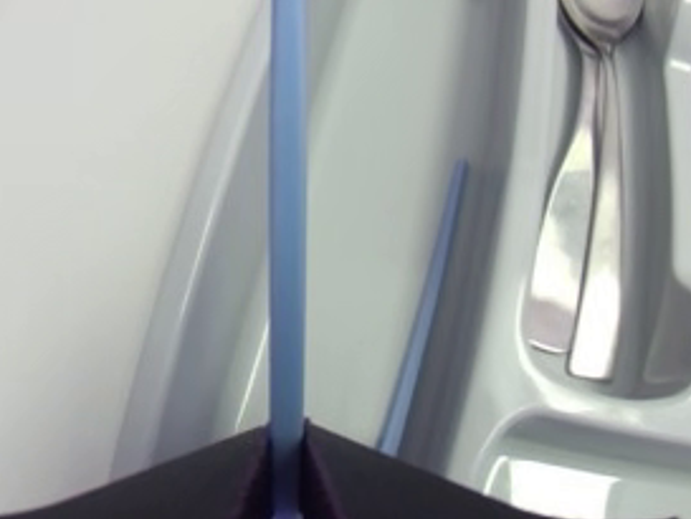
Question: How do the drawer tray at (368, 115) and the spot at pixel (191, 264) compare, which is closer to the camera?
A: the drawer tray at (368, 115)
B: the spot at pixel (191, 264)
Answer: B

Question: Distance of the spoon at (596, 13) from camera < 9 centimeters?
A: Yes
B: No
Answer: B

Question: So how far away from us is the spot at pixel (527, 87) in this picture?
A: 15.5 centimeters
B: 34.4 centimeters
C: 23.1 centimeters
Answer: A

